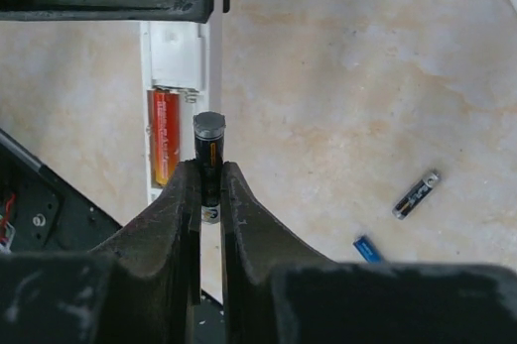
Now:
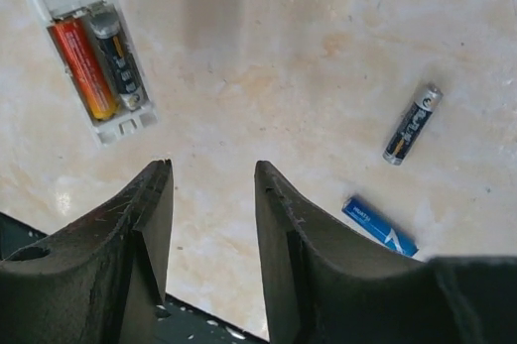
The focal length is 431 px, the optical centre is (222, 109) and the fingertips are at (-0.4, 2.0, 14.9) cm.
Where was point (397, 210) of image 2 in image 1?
[392, 252]
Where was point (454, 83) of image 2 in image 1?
[450, 174]
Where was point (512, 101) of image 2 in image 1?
[485, 195]
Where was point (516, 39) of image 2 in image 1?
[495, 155]
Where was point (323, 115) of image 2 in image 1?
[356, 173]
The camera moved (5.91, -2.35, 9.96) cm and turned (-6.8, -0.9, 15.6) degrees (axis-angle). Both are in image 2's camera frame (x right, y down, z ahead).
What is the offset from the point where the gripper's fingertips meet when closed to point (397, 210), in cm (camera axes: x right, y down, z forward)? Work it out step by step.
In image 1: (392, 252)
Lens distortion: small
With the camera's turn undone = (392, 252) rotated by (6.8, 0.9, -15.6) degrees = (420, 148)
Disparity in y = 148 - 210 = -62 px
Pixels from centre = 148 - 109 = 39 px
Depth = (focal length * move down - pixels from centre * move ahead) / disparity = (431 * (-2.35) - 39 * 9.96) / (-62) = (-1012.85 - 388.44) / (-62) = -1401.29 / (-62) = 22.6 cm
Right of the camera = (x - centre x) * depth / focal length = (397 - 222) * 22.6 / 431 = 9.2 cm
Down from the camera = (y - centre y) * depth / focal length = (210 - 109) * 22.6 / 431 = 5.3 cm
From the fingertips = (right, down, depth) - fingertips = (9.2, 5.3, 22.6) - (-0.4, 2.0, 14.9) = (9.6, 3.3, 7.7) cm
Between the fingers? no
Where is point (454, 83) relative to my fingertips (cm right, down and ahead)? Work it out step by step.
In image 1: (450, 174)
Lens distortion: small
With the camera's turn undone = (450, 174) rotated by (6.8, 0.9, -15.6) degrees = (460, 59)
Disparity in y = 59 - 83 = -24 px
Pixels from centre = 59 - 109 = -50 px
Depth = (focal length * move down - pixels from centre * move ahead) / disparity = (431 * (-2.35) - (-50) * 9.96) / (-24) = (-1012.85 - (-498)) / (-24) = -514.85 / (-24) = 21.5 cm
Right of the camera = (x - centre x) * depth / focal length = (454 - 222) * 21.5 / 431 = 11.6 cm
Down from the camera = (y - centre y) * depth / focal length = (83 - 109) * 21.5 / 431 = -1.3 cm
From the fingertips = (right, down, depth) - fingertips = (11.6, -1.3, 21.5) - (-0.4, 2.0, 14.9) = (12.0, -3.3, 6.6) cm
Between the fingers? no
